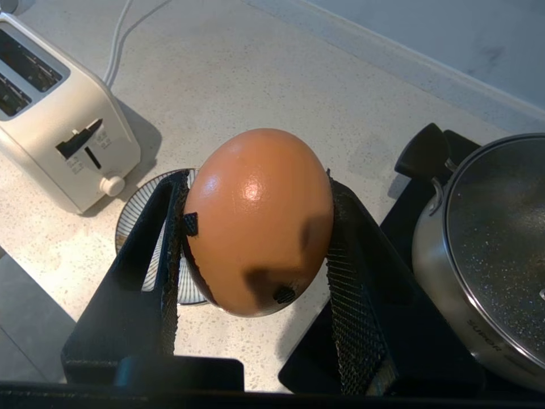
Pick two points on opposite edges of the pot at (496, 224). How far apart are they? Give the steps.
Actual span ≈ 23.2 cm
Endpoints: (496, 141), (496, 372)
Span in pixels = 372 - 141 = 231 px
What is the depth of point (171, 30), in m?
0.663
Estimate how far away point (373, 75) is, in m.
0.595
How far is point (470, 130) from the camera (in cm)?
53.8
